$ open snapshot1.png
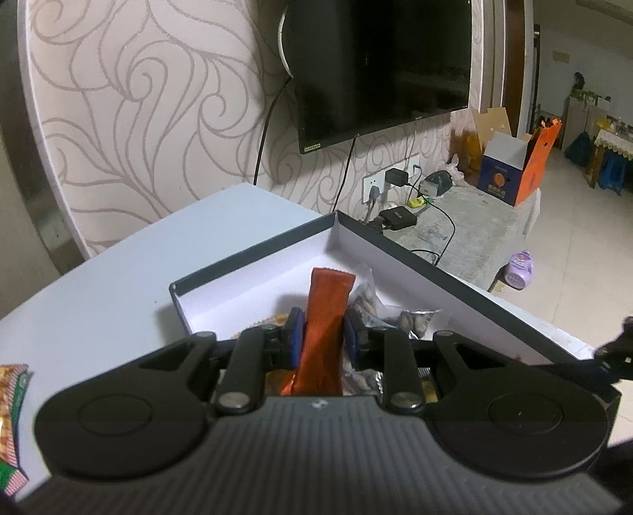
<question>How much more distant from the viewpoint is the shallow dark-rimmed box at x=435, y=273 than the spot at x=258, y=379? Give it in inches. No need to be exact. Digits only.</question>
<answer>5</answer>
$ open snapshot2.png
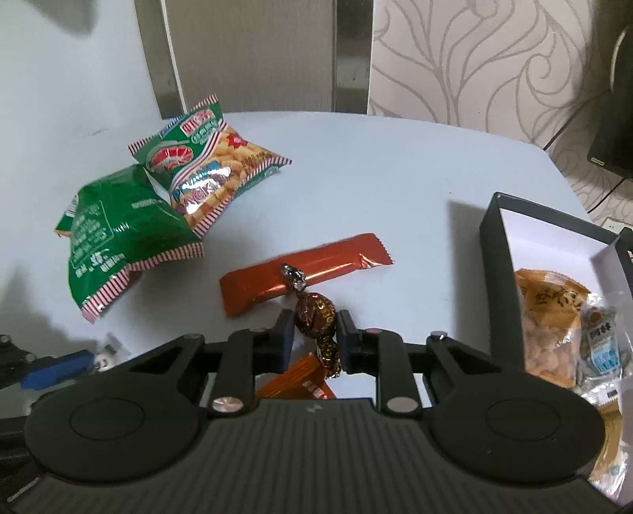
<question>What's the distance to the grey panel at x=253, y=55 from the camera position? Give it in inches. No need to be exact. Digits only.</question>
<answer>16</answer>
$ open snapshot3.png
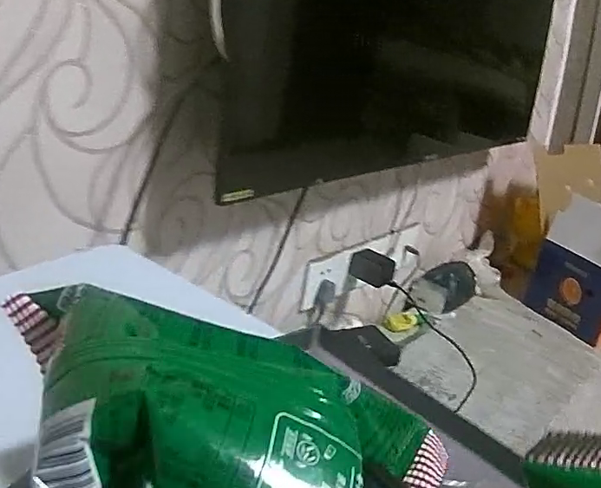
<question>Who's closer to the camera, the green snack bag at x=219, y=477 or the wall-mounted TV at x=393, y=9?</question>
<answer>green snack bag</answer>
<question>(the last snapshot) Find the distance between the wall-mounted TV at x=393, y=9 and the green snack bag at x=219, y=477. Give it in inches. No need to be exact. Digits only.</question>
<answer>29</answer>
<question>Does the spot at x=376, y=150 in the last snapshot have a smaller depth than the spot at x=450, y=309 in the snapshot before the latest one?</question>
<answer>no</answer>
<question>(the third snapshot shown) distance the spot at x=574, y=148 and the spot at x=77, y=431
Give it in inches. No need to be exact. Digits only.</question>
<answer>59</answer>
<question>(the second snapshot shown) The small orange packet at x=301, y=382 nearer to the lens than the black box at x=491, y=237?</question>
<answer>yes</answer>
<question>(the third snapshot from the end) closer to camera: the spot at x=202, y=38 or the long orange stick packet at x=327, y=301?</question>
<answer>long orange stick packet at x=327, y=301</answer>
